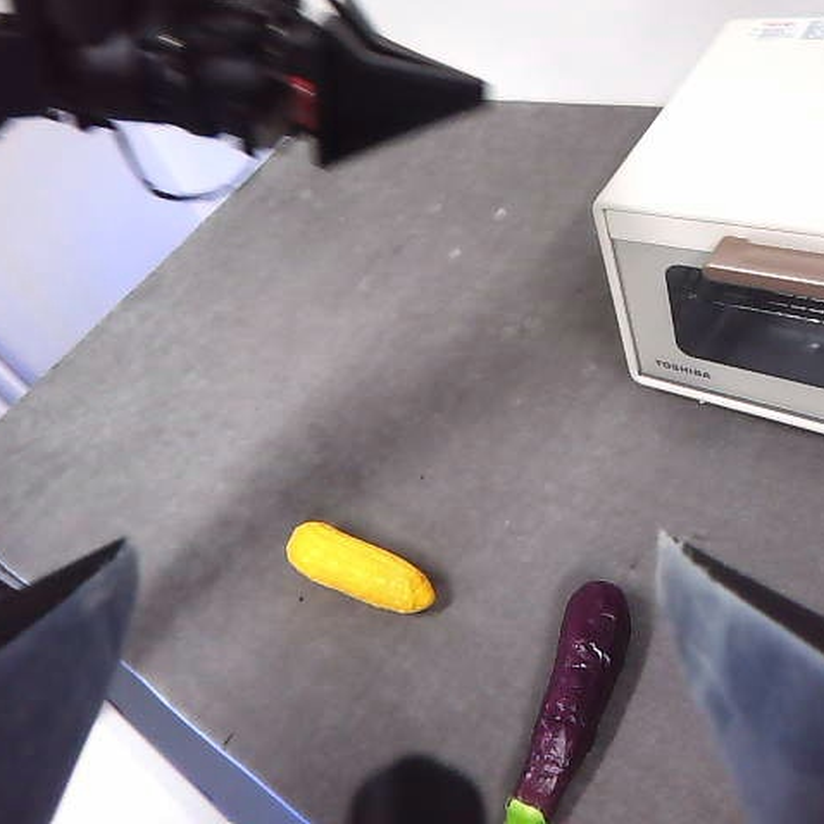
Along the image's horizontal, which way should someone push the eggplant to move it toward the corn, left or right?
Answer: left
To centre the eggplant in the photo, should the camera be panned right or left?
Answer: right
